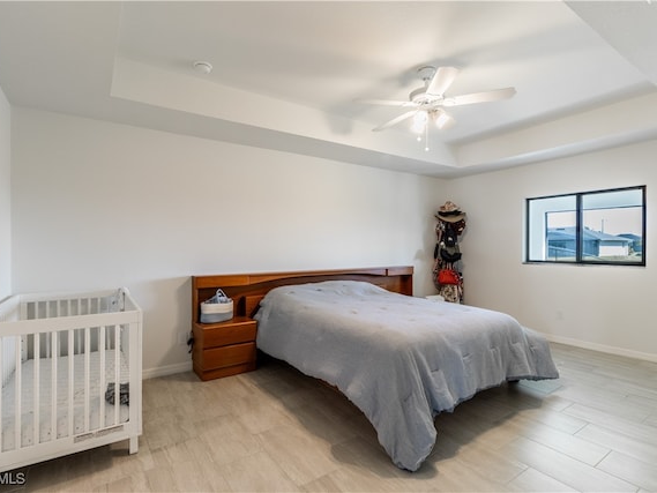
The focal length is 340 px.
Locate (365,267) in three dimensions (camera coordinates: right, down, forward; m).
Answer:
(0.50, 0.29, 4.72)

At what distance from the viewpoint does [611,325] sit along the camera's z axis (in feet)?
13.3

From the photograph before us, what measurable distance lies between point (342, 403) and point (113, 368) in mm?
1645

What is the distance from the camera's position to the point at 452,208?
5.41 metres

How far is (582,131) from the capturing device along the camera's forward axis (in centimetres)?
366

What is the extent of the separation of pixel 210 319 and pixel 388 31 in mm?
2708

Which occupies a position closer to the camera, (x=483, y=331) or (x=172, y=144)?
(x=483, y=331)

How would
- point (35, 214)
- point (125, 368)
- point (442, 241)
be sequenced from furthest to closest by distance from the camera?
point (442, 241) > point (35, 214) > point (125, 368)

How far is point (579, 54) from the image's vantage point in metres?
2.54

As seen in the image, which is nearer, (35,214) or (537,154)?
(35,214)

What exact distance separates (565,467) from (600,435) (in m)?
0.56

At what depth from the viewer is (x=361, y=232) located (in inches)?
186

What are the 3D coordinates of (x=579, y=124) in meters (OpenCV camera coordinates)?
(2.61, -1.28, 3.69)

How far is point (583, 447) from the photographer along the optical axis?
7.10ft

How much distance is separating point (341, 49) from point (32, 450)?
2.98 m

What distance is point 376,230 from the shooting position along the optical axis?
193 inches

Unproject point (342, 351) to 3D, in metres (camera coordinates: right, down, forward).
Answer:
(0.09, 0.73, 2.37)

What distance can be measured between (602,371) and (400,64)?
11.4ft

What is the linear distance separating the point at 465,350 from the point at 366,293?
5.35 feet

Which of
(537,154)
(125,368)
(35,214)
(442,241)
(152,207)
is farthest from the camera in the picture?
(442,241)

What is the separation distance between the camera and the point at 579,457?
206cm

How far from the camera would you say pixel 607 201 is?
4172 millimetres
